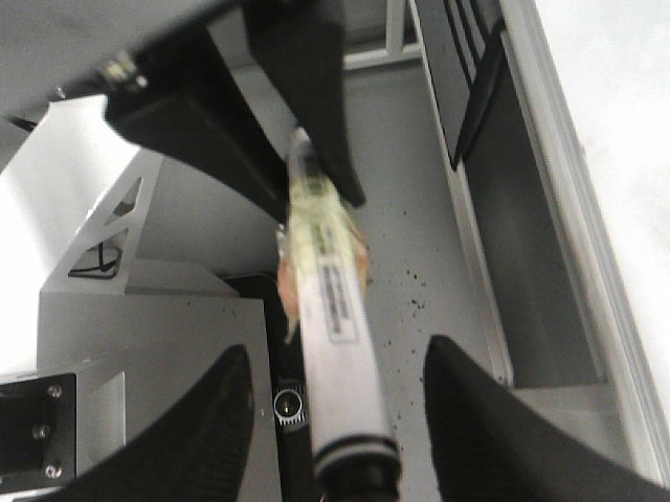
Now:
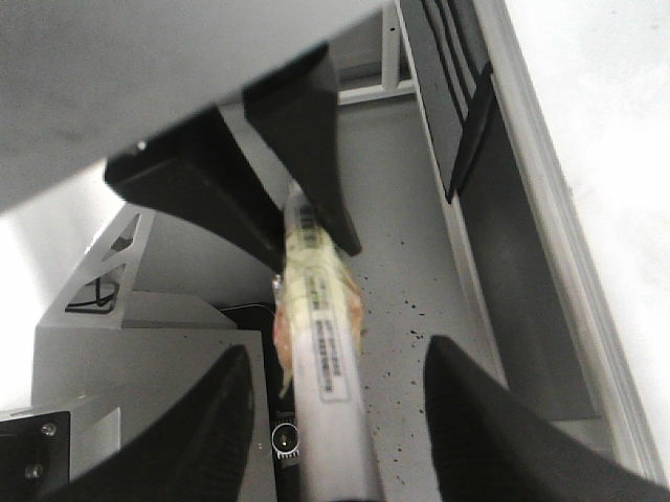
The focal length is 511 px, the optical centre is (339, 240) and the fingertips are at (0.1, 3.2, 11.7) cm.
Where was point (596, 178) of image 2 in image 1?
[610, 136]
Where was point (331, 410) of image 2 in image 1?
[340, 350]
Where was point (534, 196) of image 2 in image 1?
[544, 154]
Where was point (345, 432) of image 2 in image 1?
[355, 372]
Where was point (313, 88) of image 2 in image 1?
[319, 17]
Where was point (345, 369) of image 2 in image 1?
[353, 313]
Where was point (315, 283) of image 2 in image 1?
[321, 230]
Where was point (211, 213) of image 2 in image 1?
[217, 159]
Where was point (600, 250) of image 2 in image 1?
[612, 211]
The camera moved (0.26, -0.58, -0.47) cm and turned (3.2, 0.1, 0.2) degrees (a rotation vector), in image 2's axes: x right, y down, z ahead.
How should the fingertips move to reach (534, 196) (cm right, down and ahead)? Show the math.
Match in image 1: (544, 154)
Lens distortion: small, but the point shifts too little to triangulate reliably
Depth by eye ≈ 29.4 cm
Right of the camera = (x − centre x) × depth / focal length = (534 − 339) × 29.4 / 511 = 11.2 cm
Down from the camera = (y − centre y) × depth / focal length = (196 − 240) × 29.4 / 511 = -2.5 cm
From the fingertips = (right, down, depth) − fingertips = (11.2, -2.5, 29.4) − (0.1, 3.2, 11.7) = (11.1, -5.7, 17.7) cm
Would closing now pinch that exact spot? no
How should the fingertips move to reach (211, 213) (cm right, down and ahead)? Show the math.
Match in image 1: (217, 159)
Lens distortion: small
With the camera's turn undone = (217, 159) rotated by (-3.2, -0.1, -0.2) degrees = (217, 188)
Shift in y = 188 − 213 = -25 px
Pixels from centre = 188 − 240 = -52 px
Depth = (focal length × move down − pixels from centre × move ahead) / shift = (511 × (-0.58) − (-52) × (-0.47)) / (-25) = (-296.38 − 24.44) / (-25) = -320.82 / (-25) = 12.8 cm
Right of the camera = (x − centre x) × depth / focal length = (211 − 339) × 12.8 / 511 = -3.2 cm
Down from the camera = (y − centre y) × depth / focal length = (213 − 240) × 12.8 / 511 = -0.7 cm
From the fingertips = (right, down, depth) − fingertips = (-3.2, -0.7, 12.8) − (0.1, 3.2, 11.7) = (-3.3, -3.9, 1.1) cm
Would closing now pinch that exact spot? no
